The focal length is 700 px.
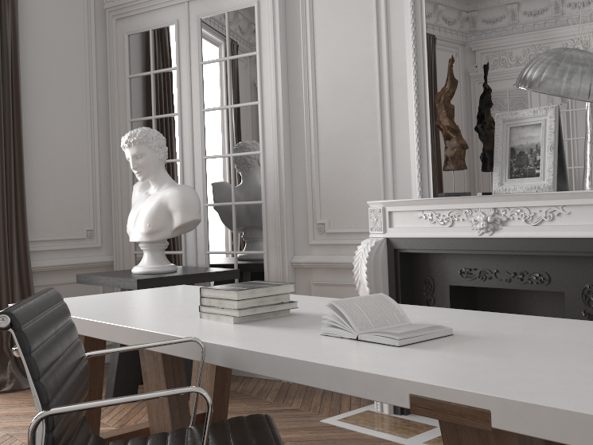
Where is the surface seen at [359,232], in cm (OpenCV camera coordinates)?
(39, 6, 437)

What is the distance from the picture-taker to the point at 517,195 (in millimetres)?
3228

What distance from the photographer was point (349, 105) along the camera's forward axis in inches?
173

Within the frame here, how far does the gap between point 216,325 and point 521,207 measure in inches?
66.8

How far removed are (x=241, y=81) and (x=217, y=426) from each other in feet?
10.7

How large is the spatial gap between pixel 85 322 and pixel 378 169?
2346 mm

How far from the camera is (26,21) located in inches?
196

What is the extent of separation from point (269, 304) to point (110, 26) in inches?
148

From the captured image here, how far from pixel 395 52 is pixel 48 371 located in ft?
10.8

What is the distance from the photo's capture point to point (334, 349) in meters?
1.76

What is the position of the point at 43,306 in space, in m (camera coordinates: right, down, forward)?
(-0.57, 0.19, 1.56)

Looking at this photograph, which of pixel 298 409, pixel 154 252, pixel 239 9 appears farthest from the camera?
pixel 239 9

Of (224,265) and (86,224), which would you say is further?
(86,224)

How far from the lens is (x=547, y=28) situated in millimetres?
3519

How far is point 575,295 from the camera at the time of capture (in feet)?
10.5

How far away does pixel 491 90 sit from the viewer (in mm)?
3752

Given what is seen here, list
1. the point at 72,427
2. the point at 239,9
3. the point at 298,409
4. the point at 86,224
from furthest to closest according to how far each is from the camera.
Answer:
the point at 86,224
the point at 239,9
the point at 298,409
the point at 72,427

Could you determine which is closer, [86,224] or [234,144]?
[234,144]

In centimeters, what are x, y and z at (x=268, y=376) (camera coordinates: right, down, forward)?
(-7, 38, 174)

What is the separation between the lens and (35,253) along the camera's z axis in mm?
5015

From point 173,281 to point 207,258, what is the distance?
80 centimetres

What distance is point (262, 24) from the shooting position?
4631 mm

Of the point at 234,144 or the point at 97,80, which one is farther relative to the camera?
the point at 97,80
